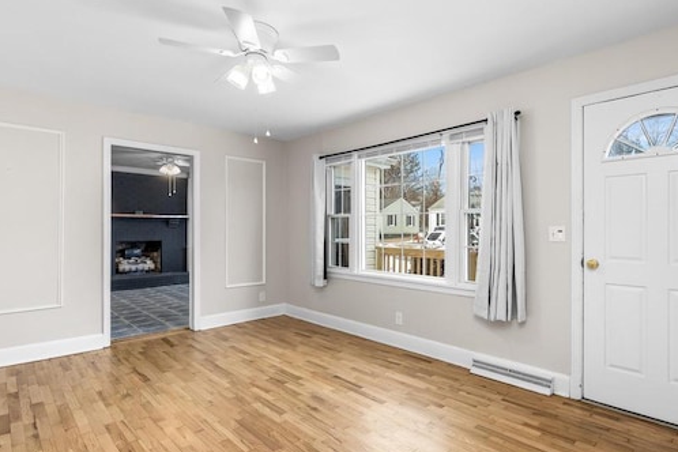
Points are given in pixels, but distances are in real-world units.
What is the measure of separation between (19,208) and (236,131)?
94.5 inches

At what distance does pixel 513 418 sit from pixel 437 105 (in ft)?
9.12

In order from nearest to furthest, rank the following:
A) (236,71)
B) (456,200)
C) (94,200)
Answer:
(236,71) < (456,200) < (94,200)

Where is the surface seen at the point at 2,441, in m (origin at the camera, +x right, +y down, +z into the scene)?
(-1.96, 1.27, 2.32)

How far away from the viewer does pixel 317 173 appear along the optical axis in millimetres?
4970

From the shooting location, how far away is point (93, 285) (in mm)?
4177

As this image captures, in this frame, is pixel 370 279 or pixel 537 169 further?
pixel 370 279

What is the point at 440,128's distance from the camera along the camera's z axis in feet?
11.9

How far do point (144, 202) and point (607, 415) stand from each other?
29.3 ft

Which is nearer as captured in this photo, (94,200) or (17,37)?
(17,37)

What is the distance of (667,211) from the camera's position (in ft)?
7.46

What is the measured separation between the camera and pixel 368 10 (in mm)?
2301

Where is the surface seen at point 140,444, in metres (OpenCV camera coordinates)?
(-1.14, 1.27, 2.24)

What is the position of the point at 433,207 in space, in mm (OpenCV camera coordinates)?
(985, -186, 3832)

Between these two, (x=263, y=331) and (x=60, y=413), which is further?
(x=263, y=331)

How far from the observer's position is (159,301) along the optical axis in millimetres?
6808

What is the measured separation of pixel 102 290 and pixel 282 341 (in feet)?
6.51

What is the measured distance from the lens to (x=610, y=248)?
2.53 metres

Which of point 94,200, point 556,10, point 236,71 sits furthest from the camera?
point 94,200

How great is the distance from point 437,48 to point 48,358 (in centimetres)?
451

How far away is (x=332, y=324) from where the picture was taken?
4.80 metres

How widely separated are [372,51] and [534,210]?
1760 millimetres

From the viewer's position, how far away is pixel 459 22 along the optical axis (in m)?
2.38
